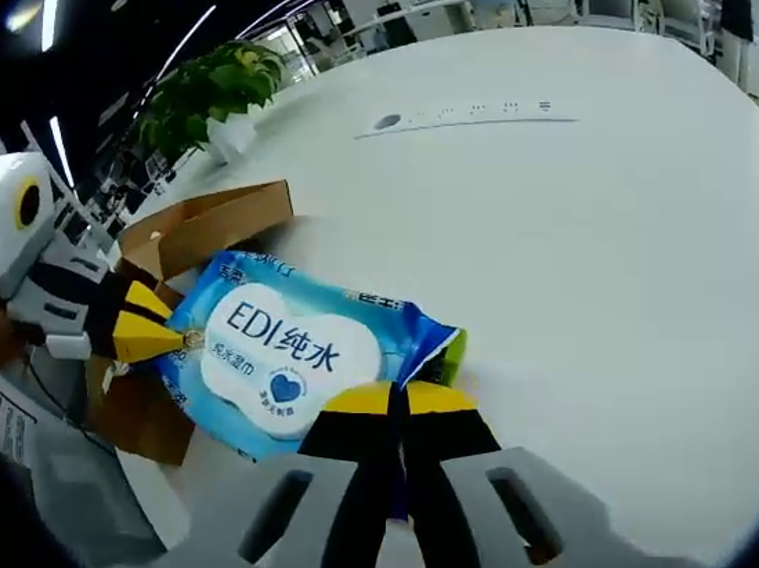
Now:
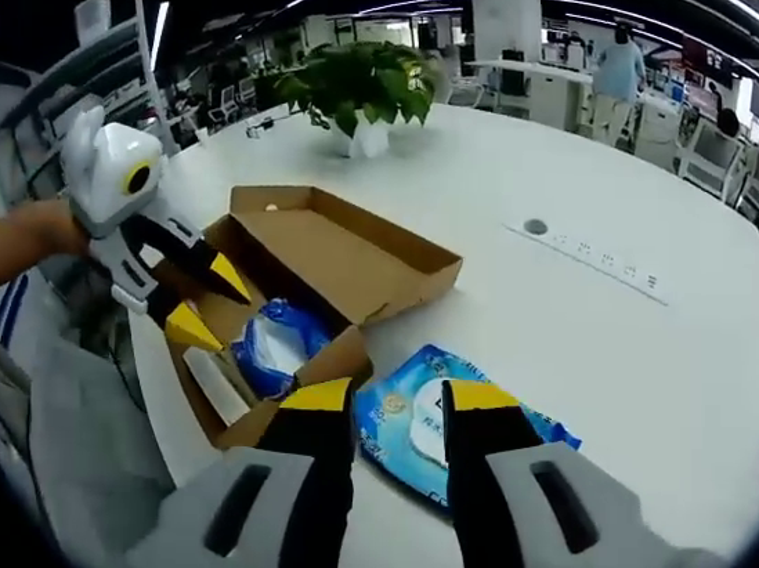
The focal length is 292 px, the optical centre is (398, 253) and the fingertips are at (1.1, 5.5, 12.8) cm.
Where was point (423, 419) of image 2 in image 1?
[214, 346]
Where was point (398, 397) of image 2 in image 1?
[197, 329]
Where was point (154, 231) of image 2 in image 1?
[63, 273]
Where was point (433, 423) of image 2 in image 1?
[224, 349]
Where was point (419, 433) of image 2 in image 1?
[208, 365]
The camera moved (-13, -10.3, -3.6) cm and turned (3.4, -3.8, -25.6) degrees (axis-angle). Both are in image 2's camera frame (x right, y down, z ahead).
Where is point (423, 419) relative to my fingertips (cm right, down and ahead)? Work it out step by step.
Same point in image 1: (214, 346)
Lens distortion: too large to triangulate
Depth ≈ 19.7 cm
Right of the camera ≈ 1.9 cm
Down from the camera ≈ 12.7 cm
Offset = (right, down, depth) - fingertips = (1.9, 12.7, 19.7) - (1.1, 5.5, 12.8) = (0.8, 7.2, 6.9) cm
Would the fingertips close on that exact spot? no
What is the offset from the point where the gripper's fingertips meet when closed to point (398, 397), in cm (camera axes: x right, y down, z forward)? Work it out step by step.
Same point in image 1: (197, 329)
Lens distortion: too large to triangulate
Depth ≈ 21.6 cm
Right of the camera ≈ 0.0 cm
Down from the camera ≈ 11.7 cm
Offset = (right, down, depth) - fingertips = (0.0, 11.7, 21.6) - (1.1, 5.5, 12.8) = (-1.1, 6.2, 8.8) cm
Would the fingertips close on that exact spot? no
